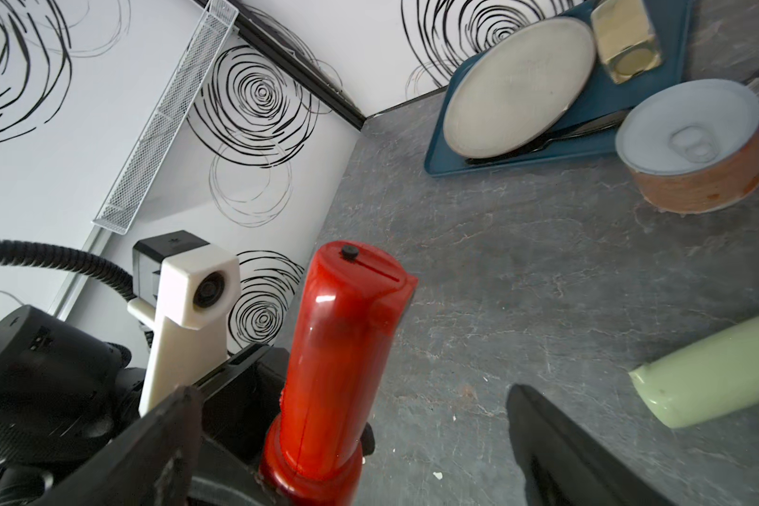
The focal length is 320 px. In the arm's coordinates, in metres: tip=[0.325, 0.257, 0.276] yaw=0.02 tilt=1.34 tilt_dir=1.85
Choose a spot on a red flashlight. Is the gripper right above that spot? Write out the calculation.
Red flashlight: at (360, 288)
Going straight down, the gripper lands at: (629, 486)
Gap right in the picture ~ 0.014 m (measured in the arm's xy plane; from this camera angle, the point appears left of the landing spot)
Gap up in the picture ~ 0.026 m
Picture right, in the arm's axes = (cos(yaw), sin(yaw)) = (cos(0.02), sin(0.02)) = (1.000, 0.020)
Picture up, in the arm's axes = (-sin(yaw), cos(yaw)) = (-0.020, 1.000)
Move = gap right * picture right + gap up * picture up = 0.014 * (1.000, 0.020) + 0.026 * (-0.020, 1.000) = (0.013, 0.026) m
New position = tip + move = (0.325, 0.257) + (0.013, 0.026) = (0.338, 0.283) m
Length of the move = sqrt(0.013**2 + 0.026**2) = 0.029 m
Lined up (within 0.02 m)? 0.029 >= 0.02, so no
